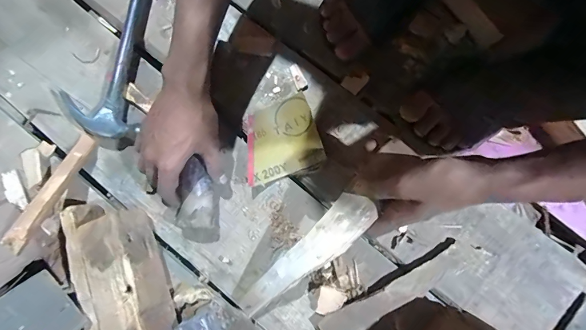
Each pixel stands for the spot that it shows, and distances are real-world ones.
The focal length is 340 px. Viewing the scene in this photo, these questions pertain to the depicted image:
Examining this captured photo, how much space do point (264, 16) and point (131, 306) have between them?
17.17 inches

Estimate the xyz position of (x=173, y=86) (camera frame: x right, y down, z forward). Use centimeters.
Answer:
(-13.5, -8.9, 37.3)

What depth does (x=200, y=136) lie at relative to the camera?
39.4 centimetres

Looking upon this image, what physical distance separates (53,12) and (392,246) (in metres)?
0.618

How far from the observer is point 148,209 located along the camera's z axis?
478 mm

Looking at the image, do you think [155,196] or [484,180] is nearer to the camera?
[484,180]

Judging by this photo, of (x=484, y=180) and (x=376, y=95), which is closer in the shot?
(x=484, y=180)

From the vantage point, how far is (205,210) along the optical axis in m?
0.444

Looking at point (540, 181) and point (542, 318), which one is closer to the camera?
point (540, 181)

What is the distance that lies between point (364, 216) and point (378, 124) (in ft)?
0.533

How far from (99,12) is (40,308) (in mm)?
433

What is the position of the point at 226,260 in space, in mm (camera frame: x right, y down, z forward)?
(-93, 130, 480)

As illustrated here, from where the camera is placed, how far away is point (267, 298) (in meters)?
0.445

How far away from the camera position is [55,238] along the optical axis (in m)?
0.466

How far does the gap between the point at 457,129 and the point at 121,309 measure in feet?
1.556

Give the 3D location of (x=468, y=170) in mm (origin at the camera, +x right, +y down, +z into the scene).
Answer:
(163, 4, 337)

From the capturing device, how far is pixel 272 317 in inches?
18.90

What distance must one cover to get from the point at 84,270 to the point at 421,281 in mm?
426

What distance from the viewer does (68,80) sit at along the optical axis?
0.482 m

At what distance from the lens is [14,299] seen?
35.4 cm

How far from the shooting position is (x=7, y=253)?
36.9 cm
